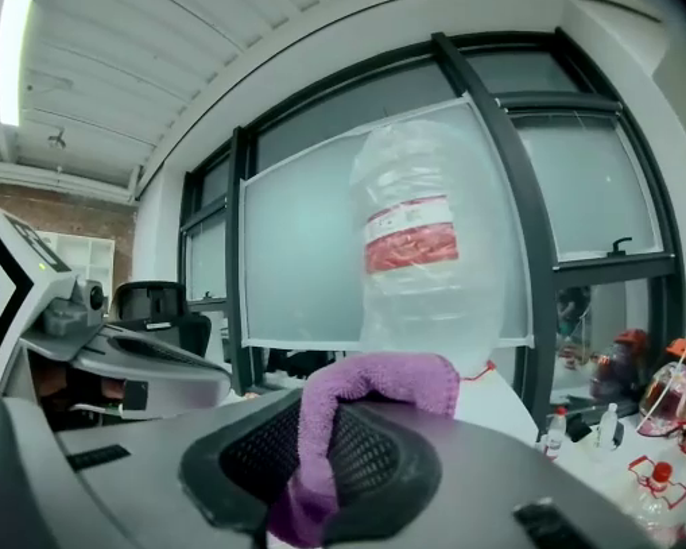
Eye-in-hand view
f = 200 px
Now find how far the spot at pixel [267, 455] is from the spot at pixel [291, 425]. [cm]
Around 1.9 cm.
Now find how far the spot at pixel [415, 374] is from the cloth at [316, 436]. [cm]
Around 5.4 cm.
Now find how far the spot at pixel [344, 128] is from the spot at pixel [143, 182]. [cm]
Around 251.2 cm.
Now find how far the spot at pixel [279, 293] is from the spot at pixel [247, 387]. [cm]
Around 73.0 cm.
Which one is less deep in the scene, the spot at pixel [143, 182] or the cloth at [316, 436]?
The cloth at [316, 436].
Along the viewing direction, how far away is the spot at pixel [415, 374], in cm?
Around 7.8 cm.
